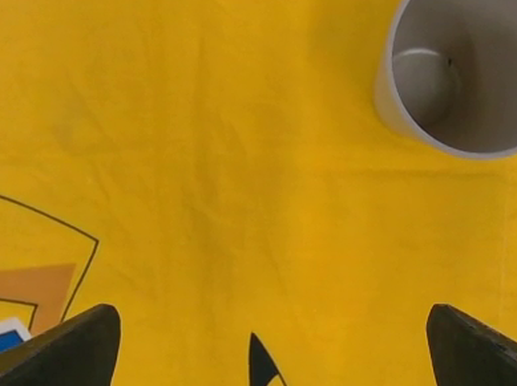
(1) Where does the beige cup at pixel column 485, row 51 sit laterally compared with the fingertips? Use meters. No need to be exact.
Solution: Maybe 0.12 meters to the right.
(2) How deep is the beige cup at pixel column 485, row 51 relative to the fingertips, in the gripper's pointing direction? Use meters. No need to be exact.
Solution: Approx. 0.19 meters.
